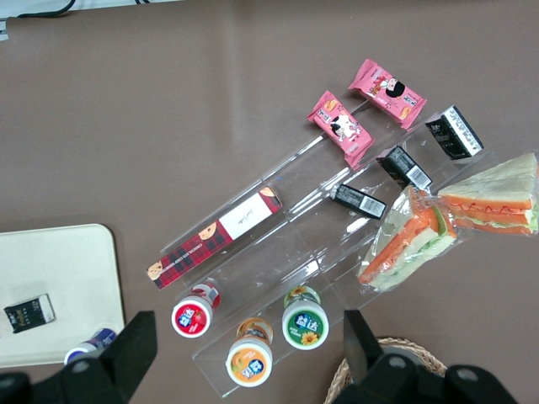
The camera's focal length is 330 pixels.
Query: fingertips to the sandwich at pixel (416, 231), forward component along the tool axis only in cm? Just the number.
Result: 21.0
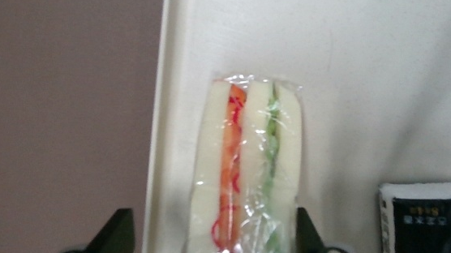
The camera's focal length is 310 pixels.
Query: fingertips to the tray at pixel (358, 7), forward component along the tool axis only in cm? Just the number.
Result: 2.2
